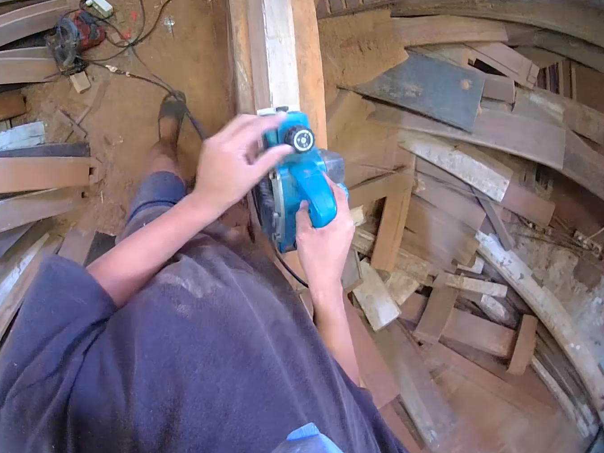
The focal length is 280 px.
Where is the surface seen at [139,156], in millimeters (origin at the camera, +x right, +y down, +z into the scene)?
(-718, -316, 1054)

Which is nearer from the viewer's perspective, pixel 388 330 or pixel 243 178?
pixel 243 178

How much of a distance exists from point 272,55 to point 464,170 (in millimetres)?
1164

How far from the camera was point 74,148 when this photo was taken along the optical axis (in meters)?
0.900

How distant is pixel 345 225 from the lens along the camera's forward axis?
0.373 metres

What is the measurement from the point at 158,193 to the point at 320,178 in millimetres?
451

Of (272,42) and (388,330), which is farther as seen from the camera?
(388,330)

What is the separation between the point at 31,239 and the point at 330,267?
1456 mm

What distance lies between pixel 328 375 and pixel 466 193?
1.308 metres

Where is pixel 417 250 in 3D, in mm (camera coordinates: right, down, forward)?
(638, 133, 1425)

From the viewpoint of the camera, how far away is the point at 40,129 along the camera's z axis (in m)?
0.779

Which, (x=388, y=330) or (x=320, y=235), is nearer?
(x=320, y=235)

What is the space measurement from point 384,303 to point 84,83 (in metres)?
1.805

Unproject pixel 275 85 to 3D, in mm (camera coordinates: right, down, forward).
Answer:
(-38, -235, 420)

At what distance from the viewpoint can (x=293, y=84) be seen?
0.427m

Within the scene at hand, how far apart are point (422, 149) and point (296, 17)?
1.012 metres

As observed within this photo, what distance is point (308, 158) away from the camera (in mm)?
421

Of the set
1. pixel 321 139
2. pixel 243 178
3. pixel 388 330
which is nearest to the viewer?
pixel 243 178

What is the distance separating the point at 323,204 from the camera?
37.5cm

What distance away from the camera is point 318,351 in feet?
1.048

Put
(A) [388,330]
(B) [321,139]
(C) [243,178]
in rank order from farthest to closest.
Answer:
(A) [388,330], (B) [321,139], (C) [243,178]

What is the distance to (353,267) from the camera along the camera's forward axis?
1.458m

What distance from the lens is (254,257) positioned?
1.572ft
